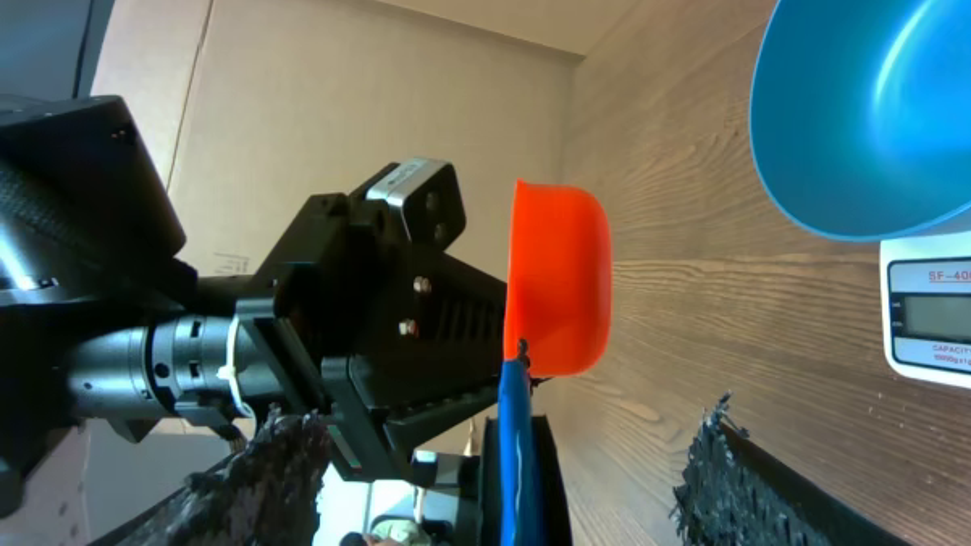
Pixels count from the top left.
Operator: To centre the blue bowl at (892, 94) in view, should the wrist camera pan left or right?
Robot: right
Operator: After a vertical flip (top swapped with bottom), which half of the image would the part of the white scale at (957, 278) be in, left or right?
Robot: right
